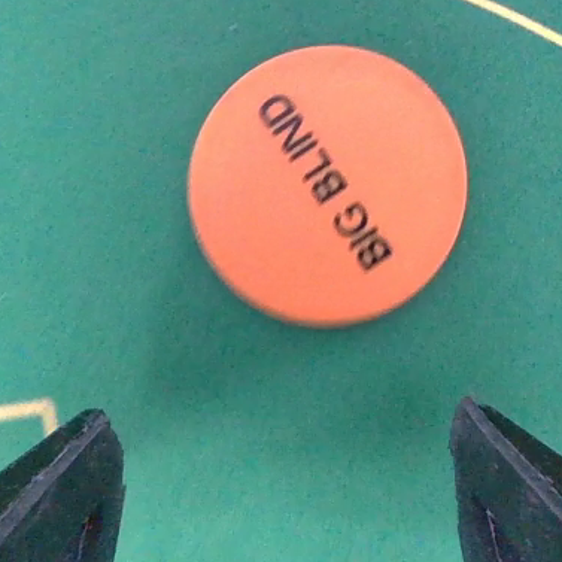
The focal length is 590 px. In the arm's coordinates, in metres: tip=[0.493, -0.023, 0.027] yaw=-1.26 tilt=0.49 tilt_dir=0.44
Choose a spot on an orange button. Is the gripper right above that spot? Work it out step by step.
Orange button: at (330, 166)
Spot straight below the gripper: (291, 418)
Gap right in the picture ≈ 0.007 m
Gap up in the picture ≈ 0.046 m
Picture right, in the arm's axes = (cos(yaw), sin(yaw)) = (cos(-1.26), sin(-1.26)) = (0.306, -0.952)
Picture up, in the arm's axes = (-sin(yaw), cos(yaw)) = (0.952, 0.306)
Move = gap right × picture right + gap up × picture up = 0.007 × (0.306, -0.952) + 0.046 × (0.952, 0.306) = (0.046, 0.007) m
New position = tip + move = (0.493, -0.023) + (0.046, 0.007) = (0.539, -0.016) m
Length of the move = √(0.046² + 0.007²) = 0.047 m
Lined up (within 0.02 m)? 0.047 ≥ 0.02, so no
